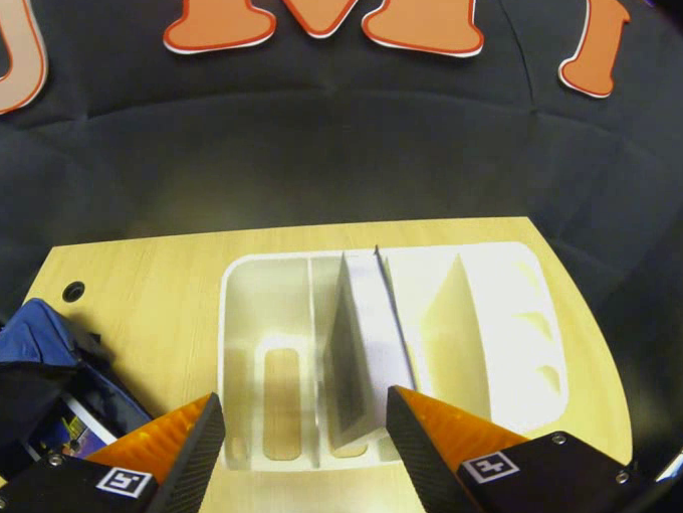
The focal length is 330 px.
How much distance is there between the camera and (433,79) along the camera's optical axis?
13.04 inches

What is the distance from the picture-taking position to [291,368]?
0.399 m

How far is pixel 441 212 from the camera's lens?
2.003 feet

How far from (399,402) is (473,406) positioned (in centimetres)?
21.9

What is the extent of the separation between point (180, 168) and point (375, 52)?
1.037ft

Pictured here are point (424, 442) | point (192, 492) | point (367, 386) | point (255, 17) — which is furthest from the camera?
point (255, 17)

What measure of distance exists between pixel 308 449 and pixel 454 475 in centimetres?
32.9

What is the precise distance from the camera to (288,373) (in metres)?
0.395

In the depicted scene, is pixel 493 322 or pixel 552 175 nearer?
pixel 493 322

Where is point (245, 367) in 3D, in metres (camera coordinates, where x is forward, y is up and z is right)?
(0.352, -0.150, -0.110)

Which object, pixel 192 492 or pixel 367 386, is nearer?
pixel 192 492

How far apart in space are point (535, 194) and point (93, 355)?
2.711ft

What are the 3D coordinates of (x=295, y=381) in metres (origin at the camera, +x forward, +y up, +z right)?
(0.388, -0.183, -0.054)

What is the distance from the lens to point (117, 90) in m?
0.265

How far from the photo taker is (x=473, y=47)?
28.1 centimetres

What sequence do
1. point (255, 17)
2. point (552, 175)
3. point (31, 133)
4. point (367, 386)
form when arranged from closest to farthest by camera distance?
1. point (367, 386)
2. point (255, 17)
3. point (31, 133)
4. point (552, 175)

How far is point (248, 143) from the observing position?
1.283ft

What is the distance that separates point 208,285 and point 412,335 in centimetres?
32.8

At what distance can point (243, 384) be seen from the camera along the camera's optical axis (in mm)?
342

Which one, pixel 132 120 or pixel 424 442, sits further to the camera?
pixel 132 120

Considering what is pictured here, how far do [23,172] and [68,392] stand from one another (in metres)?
0.403

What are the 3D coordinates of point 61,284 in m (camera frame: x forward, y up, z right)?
(0.454, -0.059, -0.535)

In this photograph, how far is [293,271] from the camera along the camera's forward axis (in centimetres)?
31.8
